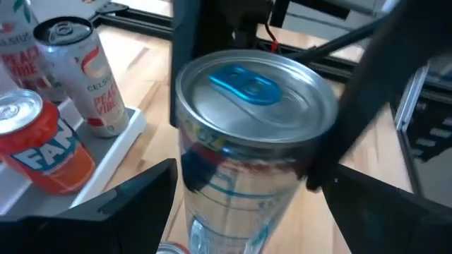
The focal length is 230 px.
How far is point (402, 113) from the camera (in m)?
0.473
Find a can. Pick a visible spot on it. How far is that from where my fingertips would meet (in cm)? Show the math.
Where the fingertips would meet: at (249, 169), depth ≈ 11.0 cm
Can: at (69, 44), depth ≈ 22.0 cm
Ahead = object depth - fingertip depth = 22.0 - 11.0 = 11.0 cm
Right of the fingertips ≈ -16.4 cm
Down from the fingertips ≈ -10.1 cm
Straight-line distance = √(ahead² + right² + down²) = √(11.0² + (-16.4)² + (-10.1)²) = 22.2 cm
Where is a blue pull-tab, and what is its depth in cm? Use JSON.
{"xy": [256, 89], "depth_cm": 7.4}
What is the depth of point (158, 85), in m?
0.468
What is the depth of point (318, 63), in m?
0.547
